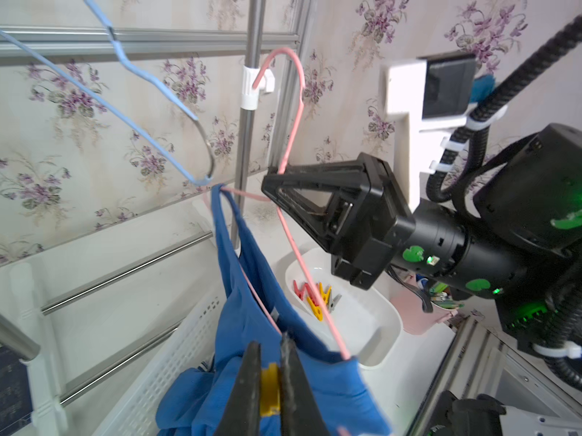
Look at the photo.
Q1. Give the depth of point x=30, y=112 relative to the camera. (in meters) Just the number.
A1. 0.398

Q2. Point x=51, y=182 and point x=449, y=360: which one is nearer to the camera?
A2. point x=51, y=182

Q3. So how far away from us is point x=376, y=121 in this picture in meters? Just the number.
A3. 0.655

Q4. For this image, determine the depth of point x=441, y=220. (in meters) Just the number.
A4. 0.191

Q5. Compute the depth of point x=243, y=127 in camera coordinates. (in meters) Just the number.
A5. 0.372

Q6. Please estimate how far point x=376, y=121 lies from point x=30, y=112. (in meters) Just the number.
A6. 0.735

